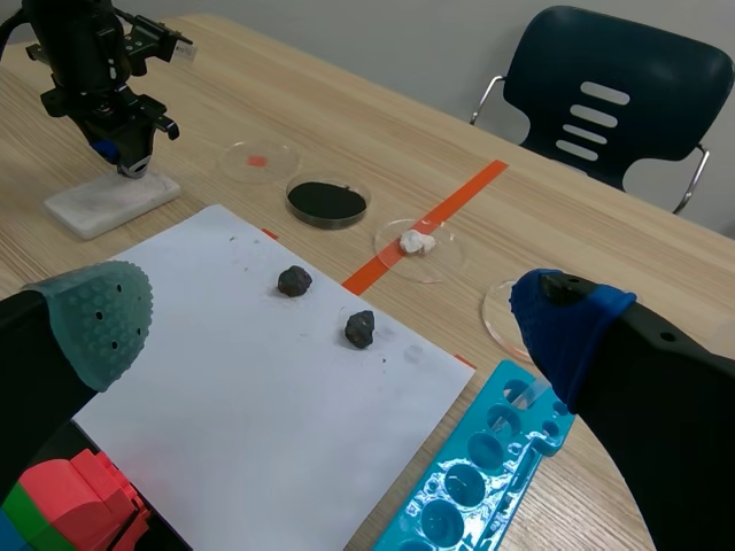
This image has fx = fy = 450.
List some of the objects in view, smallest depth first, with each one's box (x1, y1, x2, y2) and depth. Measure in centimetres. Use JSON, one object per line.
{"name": "red plastic block", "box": [20, 459, 121, 549], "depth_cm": 20.8}
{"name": "red plastic block", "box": [70, 450, 137, 525], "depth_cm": 22.2}
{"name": "white paper sheet", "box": [76, 207, 472, 551], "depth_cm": 31.1}
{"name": "dark gray rock", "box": [345, 311, 374, 349], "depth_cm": 35.0}
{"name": "dark gray rock", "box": [278, 265, 312, 297], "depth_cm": 37.8}
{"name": "petri dish", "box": [481, 280, 532, 363], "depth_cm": 40.0}
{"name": "orange tape strip", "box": [342, 161, 508, 295], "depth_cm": 41.5}
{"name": "white rectangular block", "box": [45, 172, 180, 240], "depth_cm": 41.6}
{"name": "white crumpled piece", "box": [400, 230, 436, 256], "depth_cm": 43.9}
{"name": "petri dish", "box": [374, 219, 466, 284], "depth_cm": 44.7}
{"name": "petri dish", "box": [286, 173, 371, 230], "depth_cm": 47.8}
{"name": "petri dish", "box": [219, 140, 300, 185], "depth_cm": 52.2}
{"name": "red plastic block", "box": [247, 155, 268, 168], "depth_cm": 52.3}

